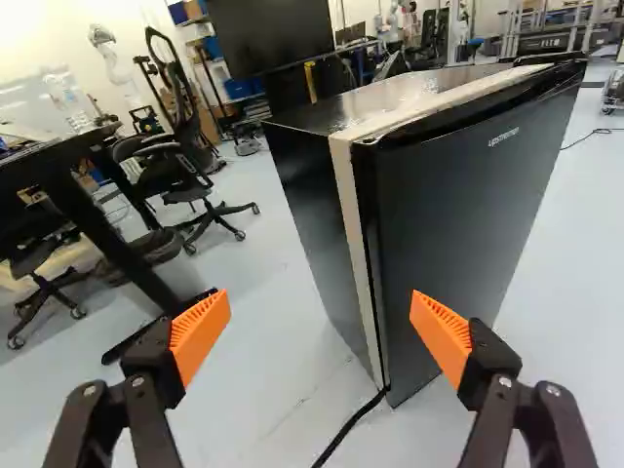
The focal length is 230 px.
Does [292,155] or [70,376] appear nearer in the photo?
[292,155]

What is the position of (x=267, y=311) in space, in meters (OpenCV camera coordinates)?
(-0.239, 0.300, 1.031)

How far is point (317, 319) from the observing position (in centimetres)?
94.7

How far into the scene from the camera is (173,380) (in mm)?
114

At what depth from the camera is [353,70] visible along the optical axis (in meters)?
5.49

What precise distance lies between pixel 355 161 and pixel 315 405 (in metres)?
0.73

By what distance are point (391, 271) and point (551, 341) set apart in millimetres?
750

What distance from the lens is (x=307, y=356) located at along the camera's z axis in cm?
82.8

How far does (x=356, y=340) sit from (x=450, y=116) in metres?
0.62

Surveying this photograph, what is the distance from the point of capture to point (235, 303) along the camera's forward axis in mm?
1116

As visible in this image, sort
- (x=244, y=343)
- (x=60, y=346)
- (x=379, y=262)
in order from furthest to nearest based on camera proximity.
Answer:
(x=60, y=346) → (x=244, y=343) → (x=379, y=262)

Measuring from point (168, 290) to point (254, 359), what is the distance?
18.39 inches

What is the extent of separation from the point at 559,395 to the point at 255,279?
1230 millimetres

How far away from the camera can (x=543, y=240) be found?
41.73 inches

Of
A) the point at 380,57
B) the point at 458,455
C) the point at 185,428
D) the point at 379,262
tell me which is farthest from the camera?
the point at 380,57

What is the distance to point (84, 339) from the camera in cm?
112.1

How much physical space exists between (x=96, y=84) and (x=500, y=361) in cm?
489.1

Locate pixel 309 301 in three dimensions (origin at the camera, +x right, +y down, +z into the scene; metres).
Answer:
(-0.054, 0.258, 1.035)

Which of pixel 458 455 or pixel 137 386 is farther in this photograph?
pixel 458 455

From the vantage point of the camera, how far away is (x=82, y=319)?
49.41 inches

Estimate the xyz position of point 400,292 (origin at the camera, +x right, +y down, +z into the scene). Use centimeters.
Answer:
(13.5, 8.5, 40.1)

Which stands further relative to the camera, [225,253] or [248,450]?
[225,253]

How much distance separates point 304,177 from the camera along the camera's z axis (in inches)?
17.98
